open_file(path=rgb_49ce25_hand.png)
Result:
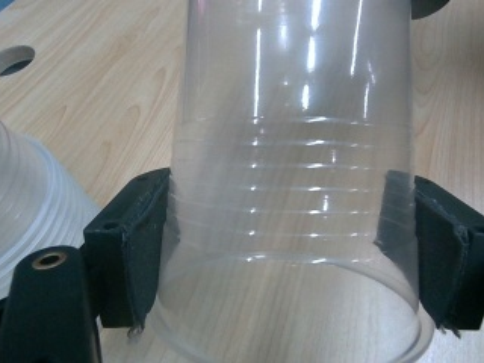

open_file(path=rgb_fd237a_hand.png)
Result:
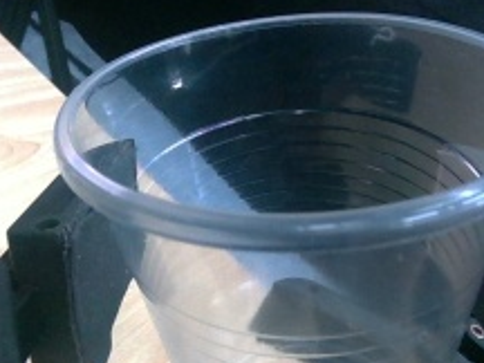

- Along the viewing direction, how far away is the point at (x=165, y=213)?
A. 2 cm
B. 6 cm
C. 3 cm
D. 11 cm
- B.
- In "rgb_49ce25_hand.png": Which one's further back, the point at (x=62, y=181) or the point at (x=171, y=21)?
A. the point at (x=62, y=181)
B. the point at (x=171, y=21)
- B.
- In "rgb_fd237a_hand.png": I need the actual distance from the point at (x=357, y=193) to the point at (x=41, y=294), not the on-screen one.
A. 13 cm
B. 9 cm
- B.
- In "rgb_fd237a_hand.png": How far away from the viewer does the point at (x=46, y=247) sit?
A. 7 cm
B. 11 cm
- A.
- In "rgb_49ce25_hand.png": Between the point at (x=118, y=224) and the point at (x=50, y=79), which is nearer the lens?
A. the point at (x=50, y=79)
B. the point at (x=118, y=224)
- B.
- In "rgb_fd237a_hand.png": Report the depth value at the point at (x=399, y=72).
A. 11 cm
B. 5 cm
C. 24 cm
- A.
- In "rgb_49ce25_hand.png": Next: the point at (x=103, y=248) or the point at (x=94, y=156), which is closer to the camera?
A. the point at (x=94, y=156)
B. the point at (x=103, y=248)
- B.
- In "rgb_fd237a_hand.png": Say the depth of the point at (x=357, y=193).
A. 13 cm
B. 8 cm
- A.
